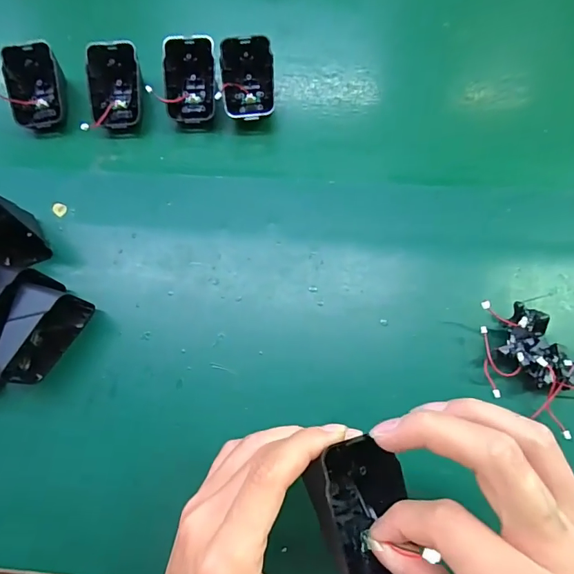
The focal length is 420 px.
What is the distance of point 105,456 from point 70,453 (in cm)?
2.6

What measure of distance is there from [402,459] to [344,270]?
150 millimetres

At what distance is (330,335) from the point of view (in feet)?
1.023

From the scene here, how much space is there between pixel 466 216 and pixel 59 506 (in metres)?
0.361

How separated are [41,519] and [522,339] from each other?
34.0 cm

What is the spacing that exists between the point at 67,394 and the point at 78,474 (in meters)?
0.056

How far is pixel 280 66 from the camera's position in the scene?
1.305 ft

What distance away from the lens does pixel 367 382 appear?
301 millimetres

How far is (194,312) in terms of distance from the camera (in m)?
0.319

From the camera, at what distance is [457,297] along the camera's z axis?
1.025ft

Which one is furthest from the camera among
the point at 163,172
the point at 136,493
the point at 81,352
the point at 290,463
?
the point at 163,172

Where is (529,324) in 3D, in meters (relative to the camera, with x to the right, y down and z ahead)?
(0.165, 0.026, 0.288)

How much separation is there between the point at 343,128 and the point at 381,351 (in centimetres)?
19.8

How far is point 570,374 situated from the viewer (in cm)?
27.8

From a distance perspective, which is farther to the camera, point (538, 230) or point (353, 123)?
point (353, 123)

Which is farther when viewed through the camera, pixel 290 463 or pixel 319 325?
pixel 319 325

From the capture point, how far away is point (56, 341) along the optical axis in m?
0.316

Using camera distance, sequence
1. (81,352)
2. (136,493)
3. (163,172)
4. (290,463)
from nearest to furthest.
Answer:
(290,463), (136,493), (81,352), (163,172)

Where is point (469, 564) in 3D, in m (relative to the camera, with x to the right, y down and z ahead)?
(0.067, 0.102, 0.155)

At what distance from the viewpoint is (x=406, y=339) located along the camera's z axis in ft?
1.009

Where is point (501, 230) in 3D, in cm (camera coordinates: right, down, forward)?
(16.7, -4.4, 32.9)

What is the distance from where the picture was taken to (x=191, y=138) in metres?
0.378
